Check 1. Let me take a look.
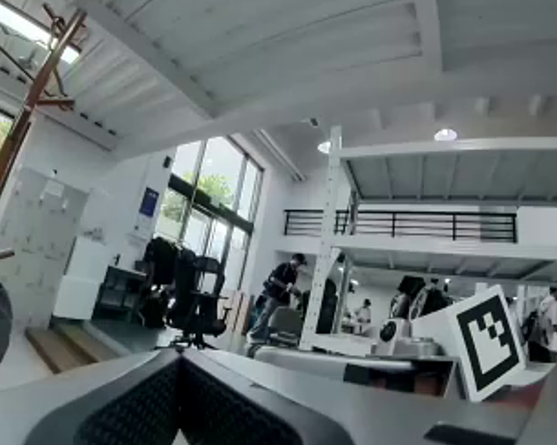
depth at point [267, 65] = 2.17 m
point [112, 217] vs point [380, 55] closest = point [380, 55]
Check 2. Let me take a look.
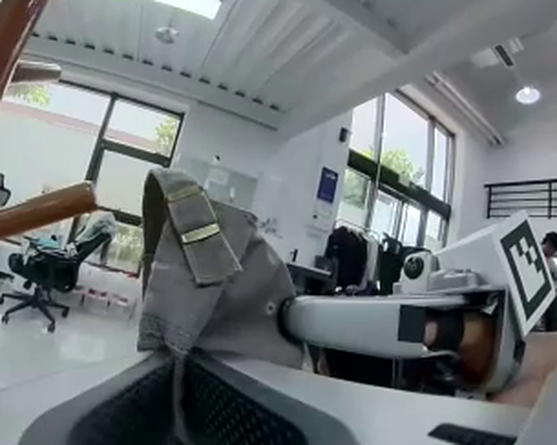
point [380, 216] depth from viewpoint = 5.11 m
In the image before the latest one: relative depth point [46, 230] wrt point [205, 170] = -3.52 m
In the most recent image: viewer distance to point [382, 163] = 5.10 m
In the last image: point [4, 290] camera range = 1.74 m
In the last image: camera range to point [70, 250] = 1.84 m
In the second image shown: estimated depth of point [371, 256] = 4.17 m
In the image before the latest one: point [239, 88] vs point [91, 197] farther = point [91, 197]
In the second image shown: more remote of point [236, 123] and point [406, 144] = point [406, 144]
